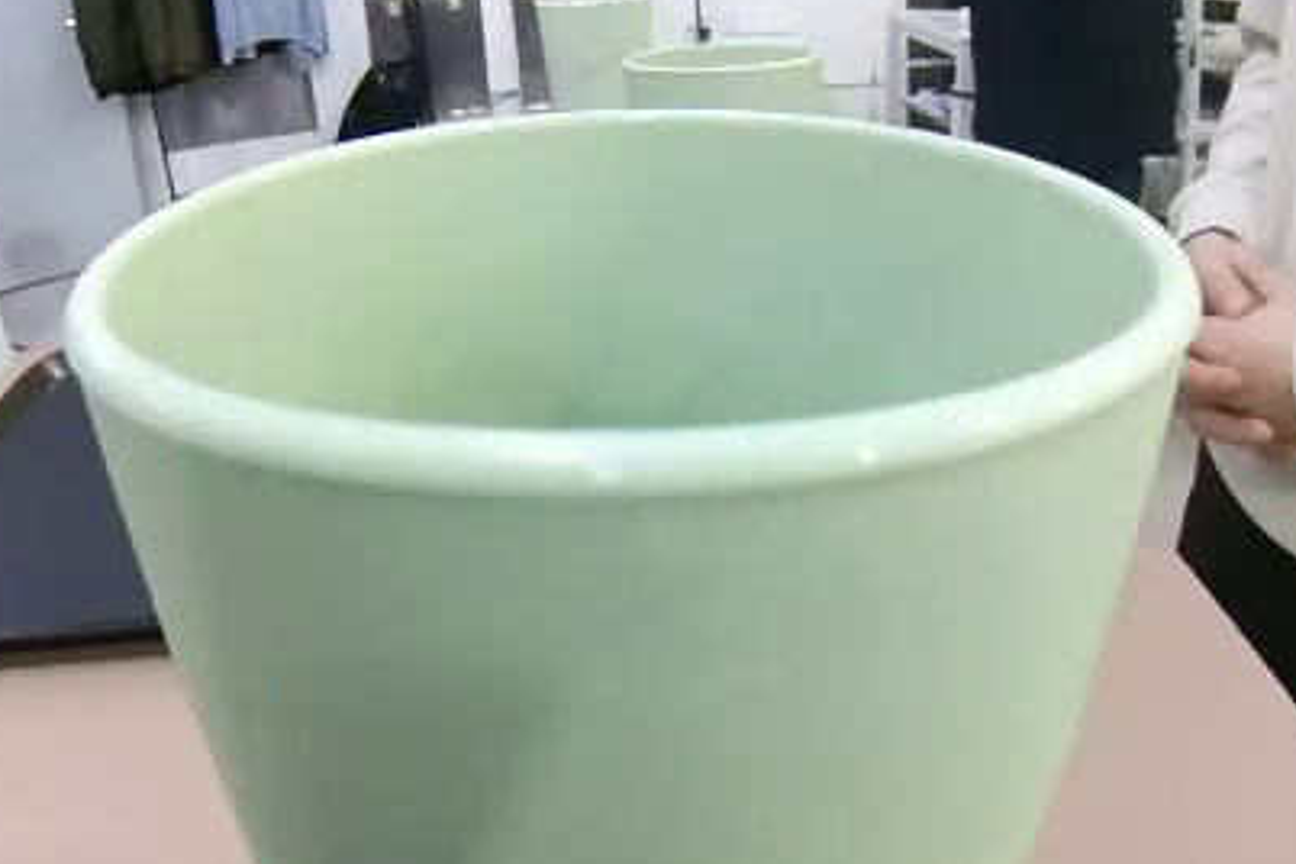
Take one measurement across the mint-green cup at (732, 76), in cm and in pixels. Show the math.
True span ≈ 8.1 cm
Opposite edges: (623, 72), (820, 80)
Apparent span = √((820 − 623)² + (80 − 72)²) = 197 px
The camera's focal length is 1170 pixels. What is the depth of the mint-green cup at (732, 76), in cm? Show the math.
Depth = focal length × true span ÷ apparent span = 1170 × 8.1 ÷ 197 = 48.1 cm
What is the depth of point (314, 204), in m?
0.10
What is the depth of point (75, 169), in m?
3.94
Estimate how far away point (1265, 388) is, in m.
0.50
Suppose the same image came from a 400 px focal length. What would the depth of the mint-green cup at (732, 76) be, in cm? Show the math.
Depth = focal length × true span ÷ apparent span = 400 × 8.1 ÷ 197 = 16.4 cm
